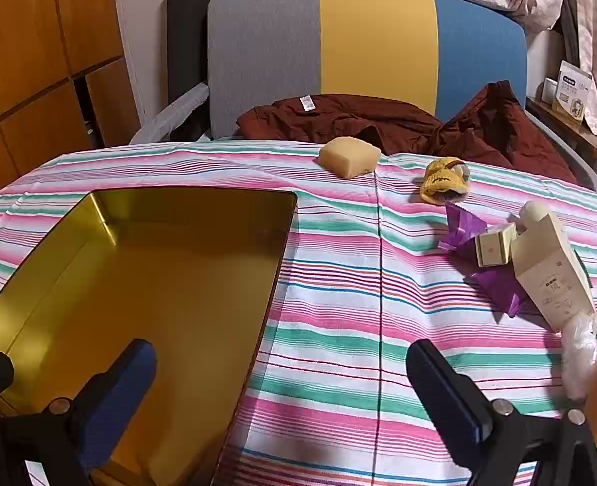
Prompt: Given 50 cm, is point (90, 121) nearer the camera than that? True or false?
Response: false

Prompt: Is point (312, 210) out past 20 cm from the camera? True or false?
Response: true

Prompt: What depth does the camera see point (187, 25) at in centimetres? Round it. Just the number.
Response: 87

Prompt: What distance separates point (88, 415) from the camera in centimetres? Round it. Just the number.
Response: 6

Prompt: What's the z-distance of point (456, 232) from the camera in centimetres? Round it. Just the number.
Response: 28

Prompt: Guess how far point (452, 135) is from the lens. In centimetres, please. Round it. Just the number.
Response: 76

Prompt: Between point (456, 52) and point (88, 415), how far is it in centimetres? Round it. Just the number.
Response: 113

